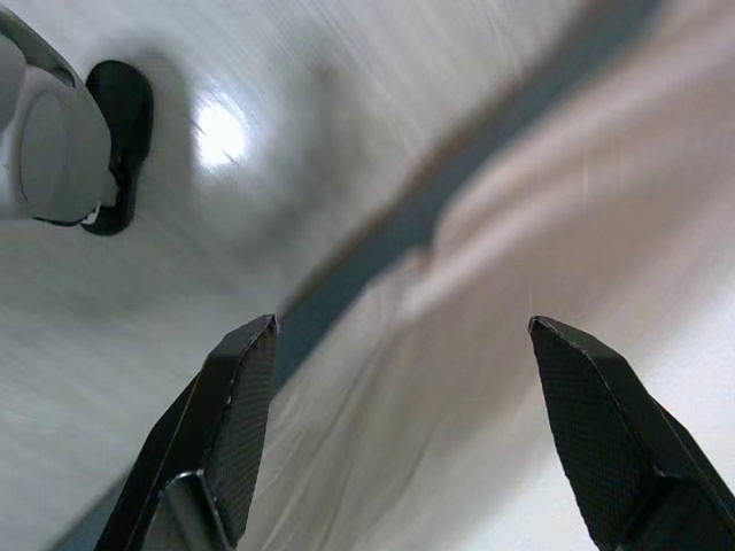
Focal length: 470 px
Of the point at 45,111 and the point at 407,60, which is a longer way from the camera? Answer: I'd go with the point at 407,60.
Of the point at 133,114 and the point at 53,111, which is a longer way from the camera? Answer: I'd go with the point at 133,114.
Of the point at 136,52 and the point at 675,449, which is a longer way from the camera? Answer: I'd go with the point at 136,52.
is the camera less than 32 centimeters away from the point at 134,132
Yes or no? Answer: no
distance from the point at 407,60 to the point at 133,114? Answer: 32.7 centimeters
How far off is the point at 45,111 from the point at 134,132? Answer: Around 31.4 centimeters, point to point.
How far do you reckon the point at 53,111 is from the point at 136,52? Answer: I'd say 33.2 centimeters.
